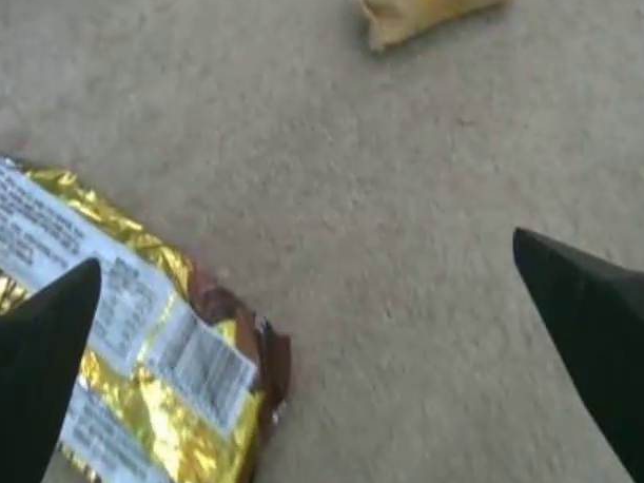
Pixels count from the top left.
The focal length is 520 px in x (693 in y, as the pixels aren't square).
Find the depth of pixel (409,355).
[A] 21.8 centimeters
[B] 45.0 centimeters
[C] 10.6 centimeters
A
Find the depth of pixel (565,102).
[A] 26.6 centimeters
[B] 13.4 centimeters
A
Find the depth of pixel (274,180).
[A] 165.8 centimeters
[B] 23.8 centimeters
[C] 86.8 centimeters
[D] 45.4 centimeters
B
Find the depth of pixel (64,212).
[A] 4.9 centimeters
[B] 21.9 centimeters
[C] 46.1 centimeters
[D] 10.4 centimeters
B
